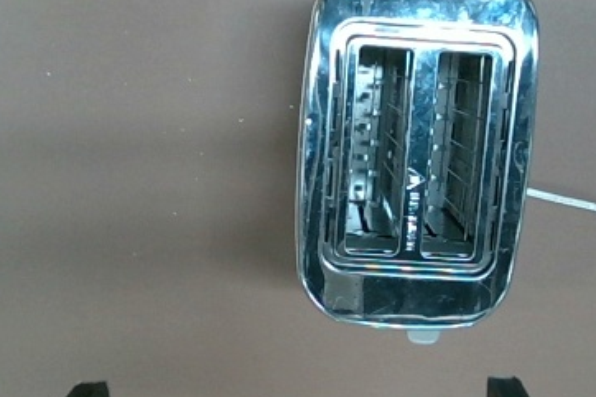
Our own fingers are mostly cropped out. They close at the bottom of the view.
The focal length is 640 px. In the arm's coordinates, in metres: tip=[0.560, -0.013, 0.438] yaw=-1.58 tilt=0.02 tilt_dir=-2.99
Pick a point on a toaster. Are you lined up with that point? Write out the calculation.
Toaster: at (417, 167)
Spot straight below the gripper: (320, 196)
Gap right in the picture ≈ 0.066 m
Gap up in the picture ≈ 0.018 m
Picture right, in the arm's axes = (cos(yaw), sin(yaw)) = (cos(-1.58), sin(-1.58)) = (-0.009, -1.000)
Picture up, in the arm's axes = (-sin(yaw), cos(yaw)) = (1.000, -0.009)
Move = gap right × picture right + gap up × picture up = 0.066 × (-0.009, -1.000) + 0.018 × (1.000, -0.009) = (0.017, -0.066) m
Target = tip + move = (0.560, -0.013) + (0.017, -0.066) = (0.577, -0.079) m
Length of the move = √(0.017² + (-0.066)²) = 0.068 m
Lined up (within 0.02 m)? 0.068 ≥ 0.02, so no
